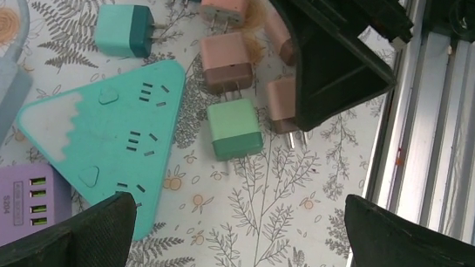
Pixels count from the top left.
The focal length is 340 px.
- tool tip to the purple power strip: 20.0 cm
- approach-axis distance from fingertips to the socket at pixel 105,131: 10.6 cm
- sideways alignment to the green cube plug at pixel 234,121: left 0.4 cm
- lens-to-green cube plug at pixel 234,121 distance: 28.5 cm
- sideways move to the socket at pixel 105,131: left 10.5 cm
